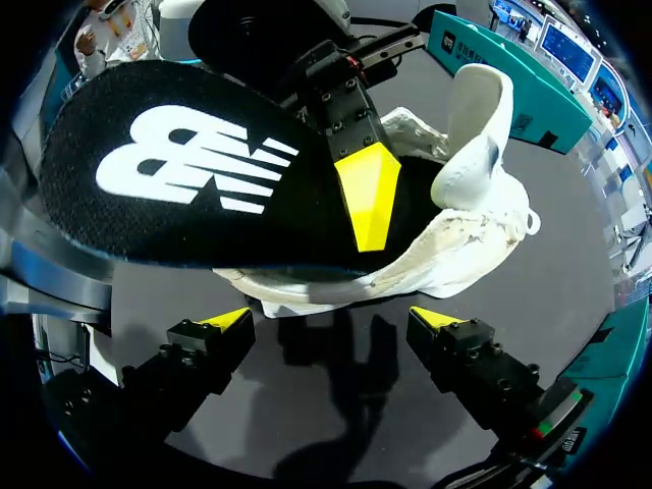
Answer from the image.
[request] how far between the spot at 437,64 and the spot at 168,295
I need it in centimetres. No need to be exact. Number only.
[reply] 66
[request] The spot at 354,155 or the spot at 363,323, which one's closer?
[reply] spot at 354,155
[request] How far would I have to move to get from the spot at 455,265 to the spot at 408,67 in a straight line in centimetres? No need to be exact. Number only.
[reply] 43
